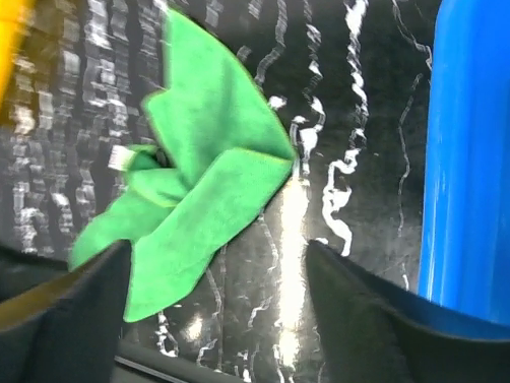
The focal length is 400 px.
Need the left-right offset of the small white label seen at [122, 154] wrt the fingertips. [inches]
Left 4.8 in.

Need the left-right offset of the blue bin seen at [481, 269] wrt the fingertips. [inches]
Right 7.4 in.

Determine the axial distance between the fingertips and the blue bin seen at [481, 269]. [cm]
6.1 cm.

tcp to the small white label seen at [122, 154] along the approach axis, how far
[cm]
27.7 cm.

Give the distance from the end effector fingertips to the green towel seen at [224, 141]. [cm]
26.5 cm.

